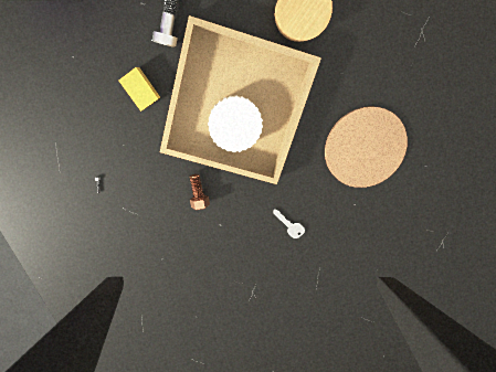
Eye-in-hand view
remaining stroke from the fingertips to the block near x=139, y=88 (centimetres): 28.2
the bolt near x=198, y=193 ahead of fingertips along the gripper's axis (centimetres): 27.9
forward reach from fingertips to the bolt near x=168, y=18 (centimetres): 28.1
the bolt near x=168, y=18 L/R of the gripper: left
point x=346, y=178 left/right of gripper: right
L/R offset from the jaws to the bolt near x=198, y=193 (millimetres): left 36
